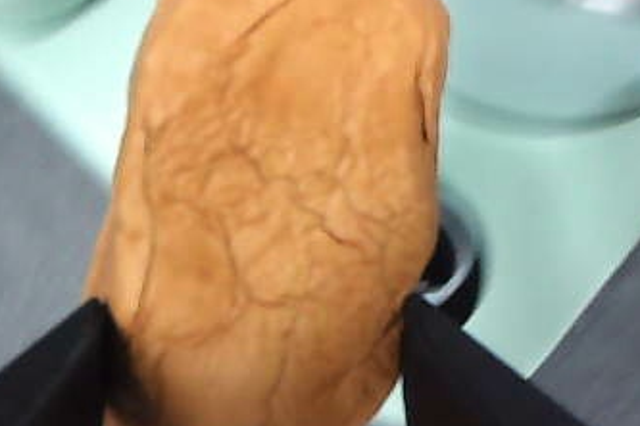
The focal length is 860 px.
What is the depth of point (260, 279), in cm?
10.9
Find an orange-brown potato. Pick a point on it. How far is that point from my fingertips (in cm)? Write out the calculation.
Where the fingertips would meet: at (256, 327), depth ≈ 12.3 cm
Orange-brown potato: at (266, 238), depth ≈ 11.0 cm
Ahead = object depth − fingertip depth = 11.0 − 12.3 = -1.3 cm
Right of the fingertips ≈ 0.1 cm
Down from the fingertips ≈ -1.4 cm
Straight-line distance = √(ahead² + right² + down²) = √((-1.3)² + 0.1² + (-1.4)²) = 1.9 cm
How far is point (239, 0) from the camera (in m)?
0.12
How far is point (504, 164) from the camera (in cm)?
28.3
